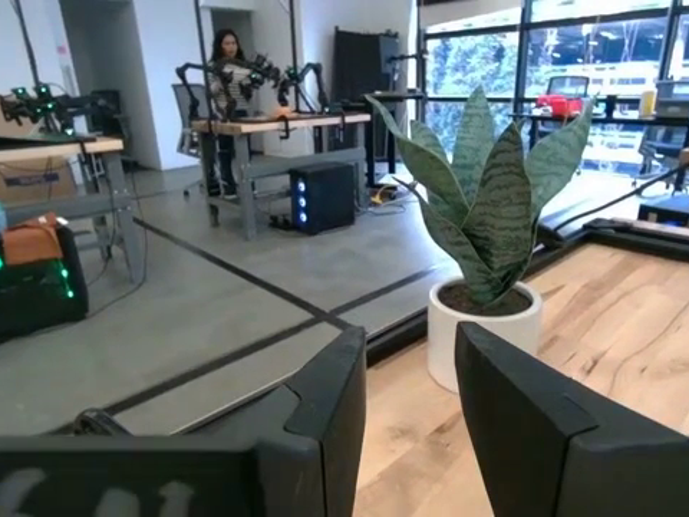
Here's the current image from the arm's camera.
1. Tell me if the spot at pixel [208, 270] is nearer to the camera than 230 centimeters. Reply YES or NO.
NO
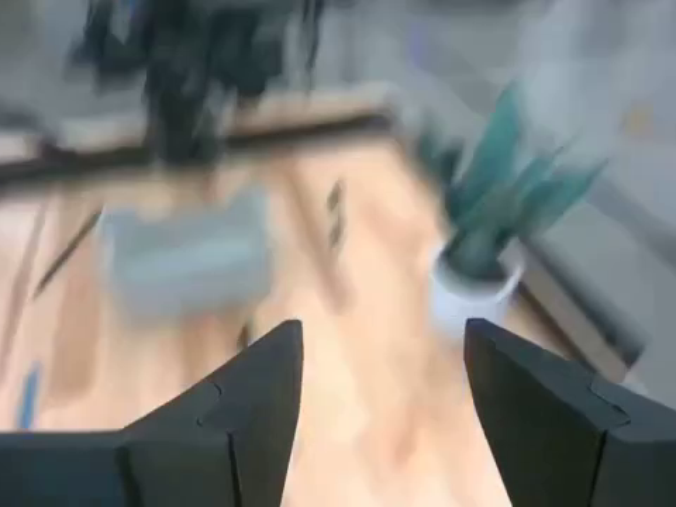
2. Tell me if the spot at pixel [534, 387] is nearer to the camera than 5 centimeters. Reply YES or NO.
NO
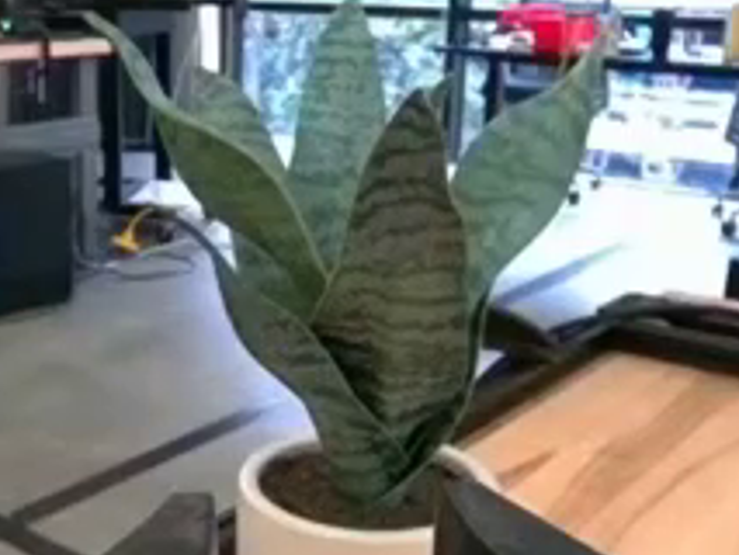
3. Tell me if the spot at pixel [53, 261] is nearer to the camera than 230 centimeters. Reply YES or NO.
NO
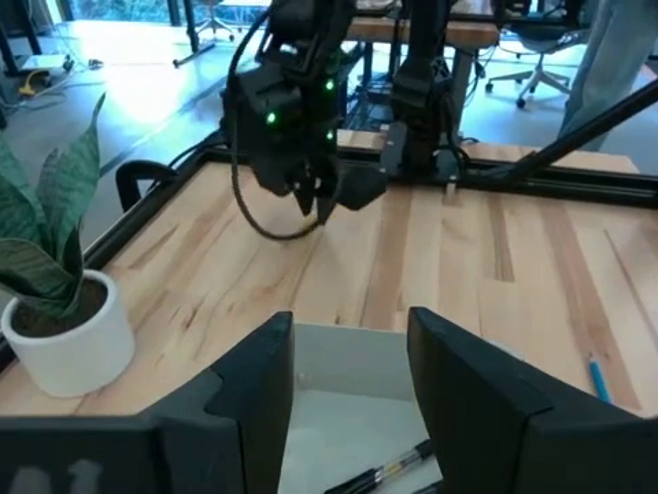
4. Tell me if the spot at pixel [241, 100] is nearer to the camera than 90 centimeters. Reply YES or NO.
YES
